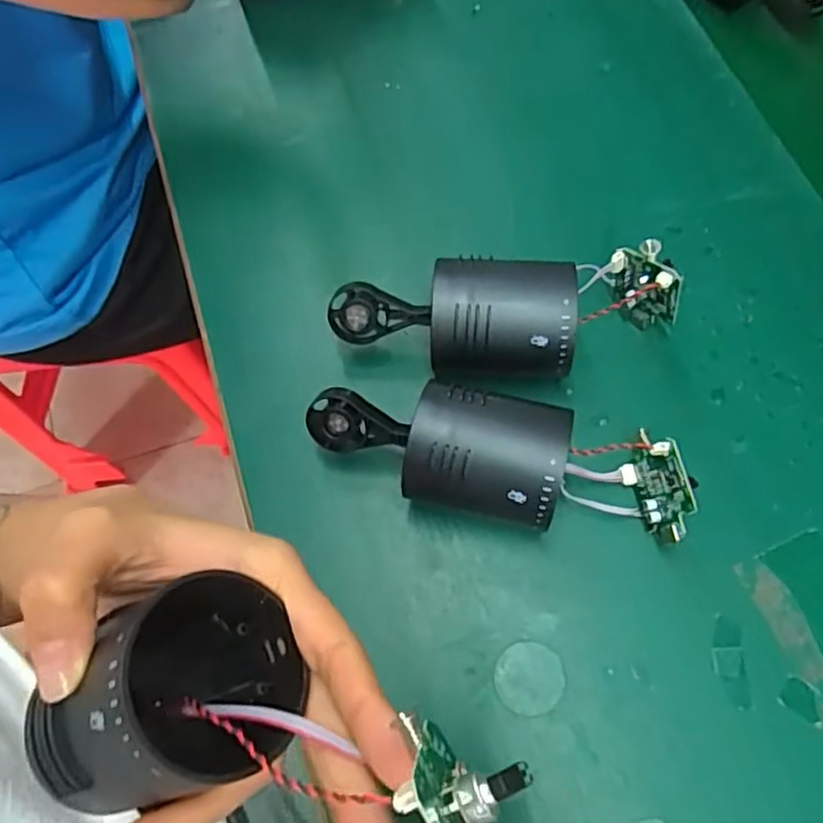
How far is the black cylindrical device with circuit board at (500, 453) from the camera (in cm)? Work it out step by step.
Edge pixels: (305, 412), (696, 506)
Physical size ≈ 17.7 cm
Size in pixels = √((696 - 305)² + (506 - 412)²) = 402 px
Focal length ≈ 690 px
Depth = focal length × physical size / size in pixels = 690 × 17.7 / 402 = 30.4 cm
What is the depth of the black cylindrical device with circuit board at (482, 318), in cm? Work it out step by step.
Edge pixels: (327, 322), (681, 291)
Physical size ≈ 17.1 cm
Size in pixels = √((681 - 327)² + (322 - 291)²) = 355 px
Depth = focal length × physical size / size in pixels = 690 × 17.1 / 355 = 33.2 cm
